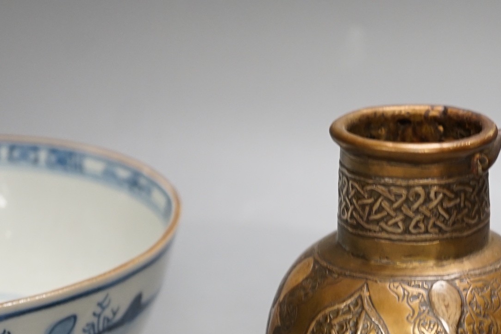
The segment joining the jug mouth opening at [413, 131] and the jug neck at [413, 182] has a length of 4.3 cm.
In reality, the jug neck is 6.2 cm wide.
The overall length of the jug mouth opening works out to 5.8 cm.
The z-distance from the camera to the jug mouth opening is 62.7 cm.
